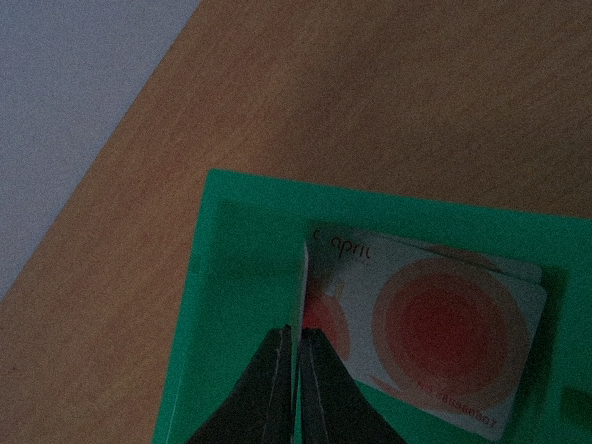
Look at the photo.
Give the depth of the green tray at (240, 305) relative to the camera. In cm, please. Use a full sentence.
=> From the lens, the green tray at (240, 305) is about 14.5 cm away.
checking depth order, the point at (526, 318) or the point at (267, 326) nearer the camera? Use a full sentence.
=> Checking the point at (526, 318) against the point at (267, 326), the one with less depth is the point at (526, 318).
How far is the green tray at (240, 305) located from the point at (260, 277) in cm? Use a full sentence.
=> The distance from the green tray at (240, 305) to the point at (260, 277) is 1.4 cm.
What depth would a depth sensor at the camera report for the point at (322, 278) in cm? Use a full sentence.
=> As far as I can tell, the point at (322, 278) is 16.0 cm from the camera.
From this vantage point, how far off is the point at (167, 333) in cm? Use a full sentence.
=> Relative to the camera, the point at (167, 333) sits at a depth of 25.7 cm.
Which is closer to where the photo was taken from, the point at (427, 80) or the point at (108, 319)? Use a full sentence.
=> When the point at (427, 80) and the point at (108, 319) are compared by distance to the camera, the closer is the point at (427, 80).
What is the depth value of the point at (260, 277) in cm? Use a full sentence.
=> The distance from the camera to the point at (260, 277) is 15.1 cm.
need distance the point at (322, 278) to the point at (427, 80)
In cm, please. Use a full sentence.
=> Going straight from the point at (322, 278) to the point at (427, 80) covers 10.5 cm.
